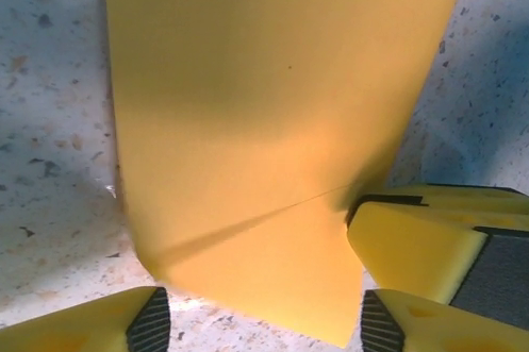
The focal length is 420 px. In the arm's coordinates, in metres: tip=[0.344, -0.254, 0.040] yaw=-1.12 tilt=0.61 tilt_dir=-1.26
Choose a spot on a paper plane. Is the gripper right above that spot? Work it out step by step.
Paper plane: at (270, 81)
Spot straight below the gripper: (205, 233)
Error right in the picture: about 0.021 m
Error up in the picture: about 0.039 m
Picture right, in the arm's axes = (cos(yaw), sin(yaw)) = (cos(-1.12), sin(-1.12)) = (0.436, -0.900)
Picture up, in the arm's axes = (-sin(yaw), cos(yaw)) = (0.900, 0.436)
Move = error right * picture right + error up * picture up = 0.021 * (0.436, -0.900) + 0.039 * (0.900, 0.436) = (0.044, -0.002) m
Target = tip + move = (0.344, -0.254) + (0.044, -0.002) = (0.388, -0.256) m
Distance to move = sqrt(0.044^2 + (-0.002)^2) = 0.044 m
Lined up (within 0.02 m)? 0.044 >= 0.02, so no
